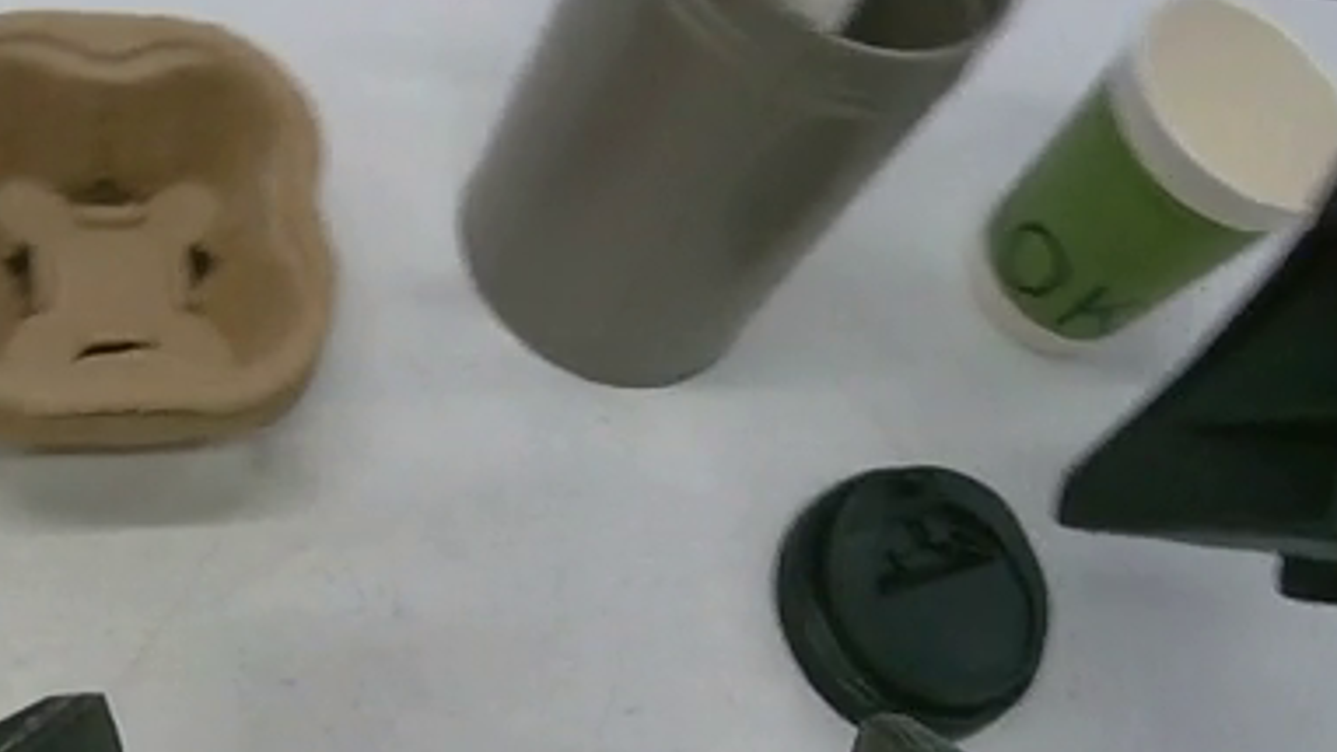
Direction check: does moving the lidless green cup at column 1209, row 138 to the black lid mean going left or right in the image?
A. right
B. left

B

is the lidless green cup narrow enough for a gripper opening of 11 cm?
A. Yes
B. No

A

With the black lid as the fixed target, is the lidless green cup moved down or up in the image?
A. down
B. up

A

